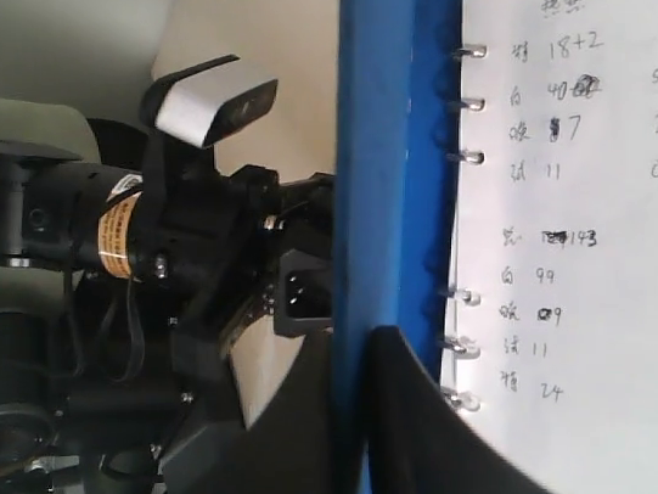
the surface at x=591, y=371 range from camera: 22.5 centimeters.
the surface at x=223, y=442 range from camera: 45.5 centimeters.
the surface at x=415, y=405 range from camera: 8.6 centimeters.
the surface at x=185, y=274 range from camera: 26.7 centimeters.
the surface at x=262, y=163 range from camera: 48.8 centimeters.
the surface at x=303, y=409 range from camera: 8.8 centimeters.
